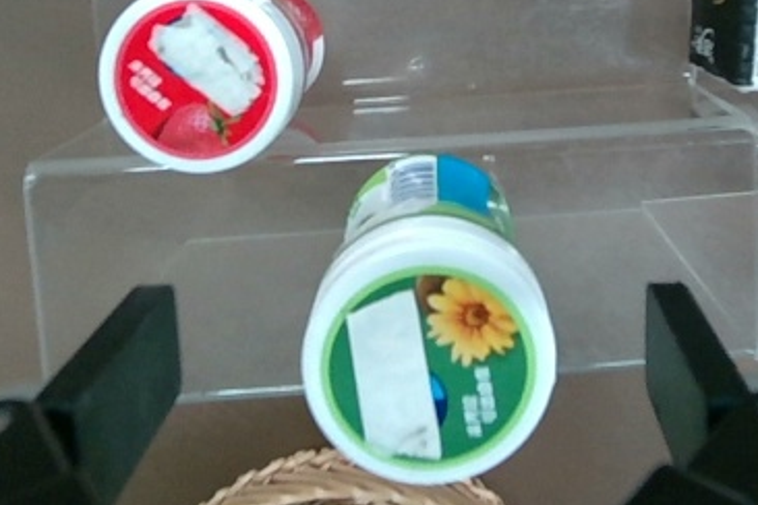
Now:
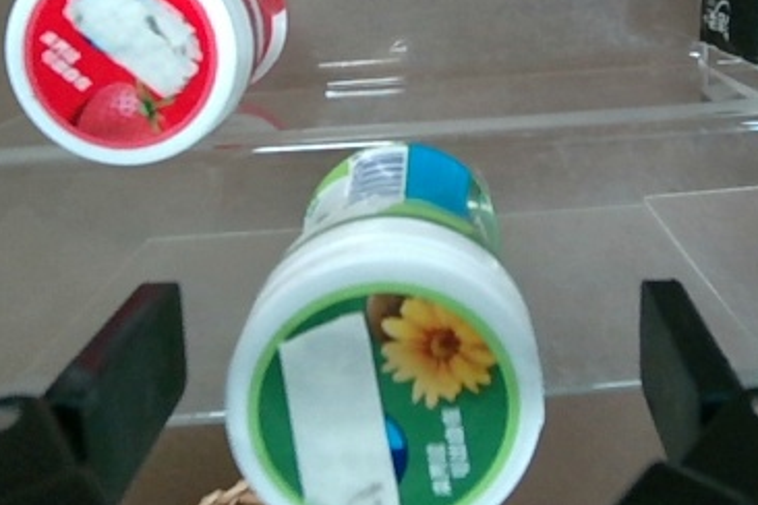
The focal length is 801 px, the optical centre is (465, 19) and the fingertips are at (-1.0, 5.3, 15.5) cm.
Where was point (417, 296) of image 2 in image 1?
[455, 277]
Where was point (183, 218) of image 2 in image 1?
[239, 218]
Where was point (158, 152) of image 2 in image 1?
[226, 162]
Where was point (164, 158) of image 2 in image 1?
[231, 167]
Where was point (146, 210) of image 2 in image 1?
[207, 211]
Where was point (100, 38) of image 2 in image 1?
[179, 66]
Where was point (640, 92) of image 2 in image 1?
[637, 108]
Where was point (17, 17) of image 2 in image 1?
[109, 48]
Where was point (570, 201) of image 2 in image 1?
[575, 205]
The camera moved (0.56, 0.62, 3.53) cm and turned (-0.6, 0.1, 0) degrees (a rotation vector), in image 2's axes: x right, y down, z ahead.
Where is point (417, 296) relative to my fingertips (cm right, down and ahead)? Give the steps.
In image 1: (455, 277)
Lens distortion: small
Corrected for the turn = (455, 277) rotated by (0.6, -0.1, 0) degrees = (454, 268)
Disparity in x = 454 - 417 = 37 px
Pixels from centre = 454 - 465 = -11 px
Depth = (focal length * move right - pixels from centre * move ahead) / disparity = (801 * 0.56 - (-11) * 3.53) / 37 = (448.56 - (-38.83)) / 37 = 487.39 / 37 = 13.2 cm
Right of the camera = (x - centre x) * depth / focal length = (417 - 465) * 13.2 / 801 = -0.8 cm
Down from the camera = (y - centre y) * depth / focal length = (296 - 19) * 13.2 / 801 = 4.6 cm
From the fingertips = (right, down, depth) - fingertips = (-0.8, 4.6, 13.2) - (-1.0, 5.3, 15.5) = (0.2, -0.7, -2.3) cm
Between the fingers? maybe
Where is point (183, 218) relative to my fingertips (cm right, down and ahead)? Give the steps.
In image 1: (239, 218)
Lens distortion: small
Corrected for the turn = (239, 218) rotated by (0.6, -0.1, 0) degrees = (238, 209)
Disparity in x = 238 - 183 = 55 px
Pixels from centre = 238 - 465 = -227 px
Depth = (focal length * move right - pixels from centre * move ahead) / disparity = (801 * 0.56 - (-227) * 3.53) / 55 = (448.56 - (-801.31)) / 55 = 1249.87 / 55 = 22.7 cm
Right of the camera = (x - centre x) * depth / focal length = (183 - 465) * 22.7 / 801 = -8.0 cm
Down from the camera = (y - centre y) * depth / focal length = (218 - 19) * 22.7 / 801 = 5.6 cm
From the fingertips = (right, down, depth) - fingertips = (-8.0, 5.6, 22.7) - (-1.0, 5.3, 15.5) = (-7.0, 0.3, 7.2) cm
Between the fingers? no
